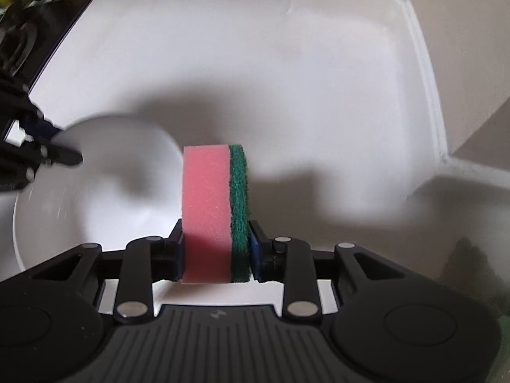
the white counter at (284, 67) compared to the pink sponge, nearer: pink sponge
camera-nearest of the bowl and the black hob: bowl
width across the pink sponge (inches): 1.1
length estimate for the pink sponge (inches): 2.5
